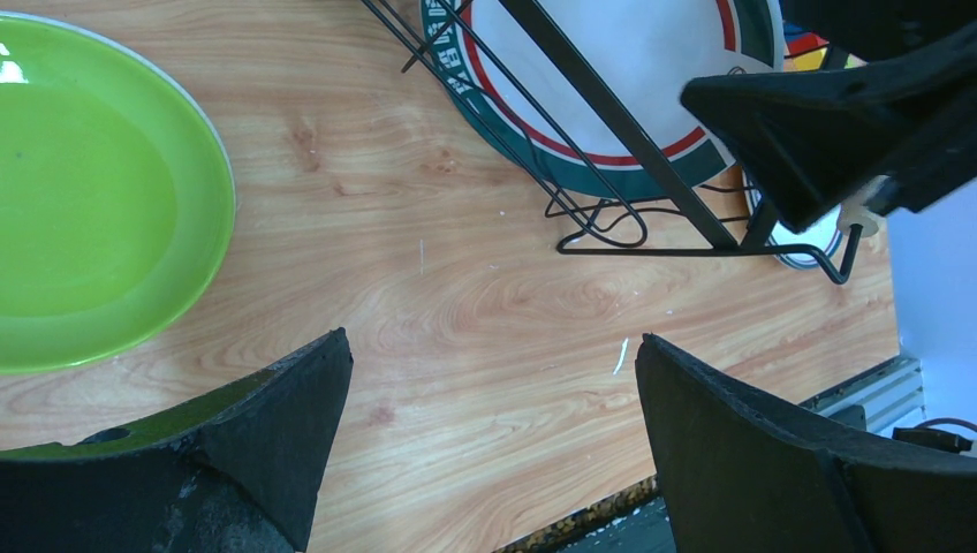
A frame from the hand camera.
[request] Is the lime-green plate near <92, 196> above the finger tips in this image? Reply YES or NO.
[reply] YES
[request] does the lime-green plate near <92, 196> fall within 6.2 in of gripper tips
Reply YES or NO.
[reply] NO
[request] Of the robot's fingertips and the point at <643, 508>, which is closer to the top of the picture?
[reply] the robot's fingertips
